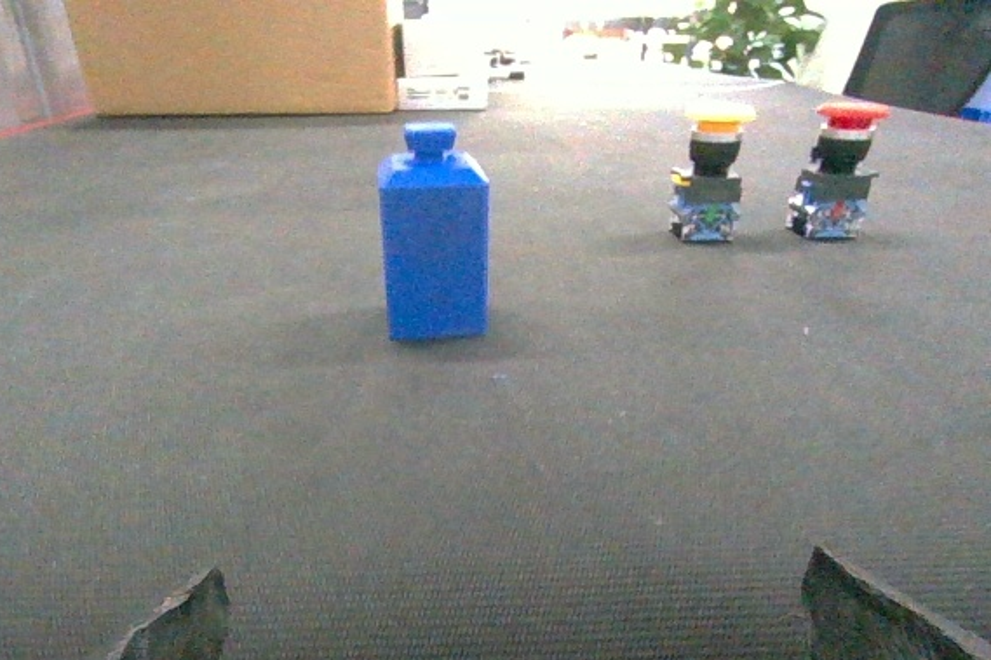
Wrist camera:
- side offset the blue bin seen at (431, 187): 1.6 cm left.
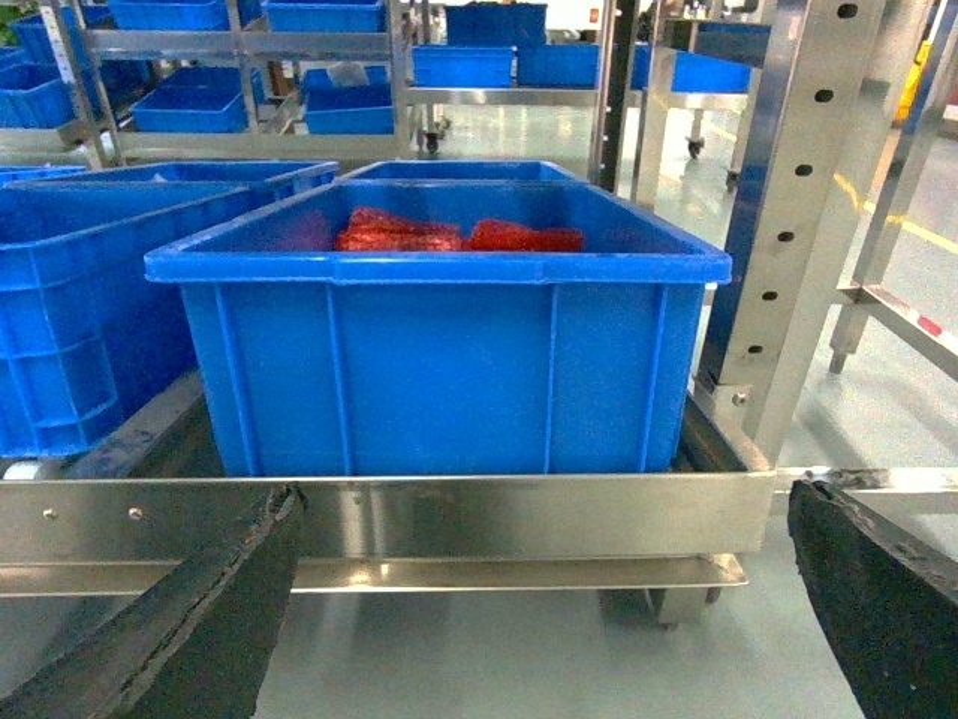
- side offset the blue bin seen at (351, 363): 9.9 cm left.
